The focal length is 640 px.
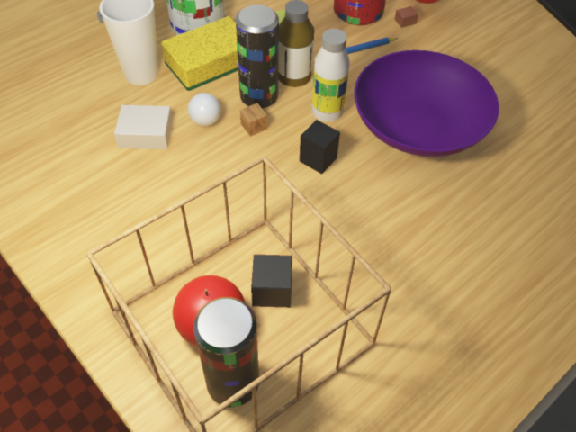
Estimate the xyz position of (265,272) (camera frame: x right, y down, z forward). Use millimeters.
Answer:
(-23, 59, 669)

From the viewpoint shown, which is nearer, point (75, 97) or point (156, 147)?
point (156, 147)

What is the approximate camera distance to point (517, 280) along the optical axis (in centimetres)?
71.8

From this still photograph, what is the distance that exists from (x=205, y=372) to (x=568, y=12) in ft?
2.657

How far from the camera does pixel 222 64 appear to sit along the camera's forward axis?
0.887m

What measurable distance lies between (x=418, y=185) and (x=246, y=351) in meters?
0.362

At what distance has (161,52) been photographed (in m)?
0.935

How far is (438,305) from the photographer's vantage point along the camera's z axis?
697mm

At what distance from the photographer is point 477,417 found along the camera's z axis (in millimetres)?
625

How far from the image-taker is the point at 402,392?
638mm

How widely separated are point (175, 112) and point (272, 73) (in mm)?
144

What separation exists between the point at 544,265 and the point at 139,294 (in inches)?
18.09

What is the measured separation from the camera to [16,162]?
0.806m

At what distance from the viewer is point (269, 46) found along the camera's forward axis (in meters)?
0.785

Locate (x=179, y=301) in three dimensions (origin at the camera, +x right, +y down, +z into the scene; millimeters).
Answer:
(-107, 85, 628)

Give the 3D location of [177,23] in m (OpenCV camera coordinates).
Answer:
(-0.161, -0.280, 0.928)

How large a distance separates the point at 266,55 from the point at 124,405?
44.2 cm

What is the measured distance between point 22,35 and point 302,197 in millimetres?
577

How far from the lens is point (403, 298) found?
702 millimetres
